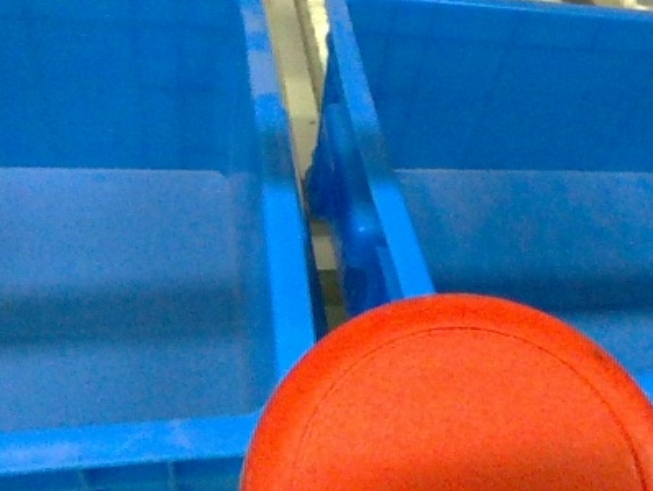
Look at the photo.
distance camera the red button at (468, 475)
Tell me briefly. 6.4 cm from the camera.
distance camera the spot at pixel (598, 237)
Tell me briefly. 55.6 cm from the camera.
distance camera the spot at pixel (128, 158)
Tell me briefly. 50.7 cm from the camera.
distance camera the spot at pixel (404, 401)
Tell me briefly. 6.7 cm from the camera.
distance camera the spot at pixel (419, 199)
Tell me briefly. 55.0 cm from the camera.
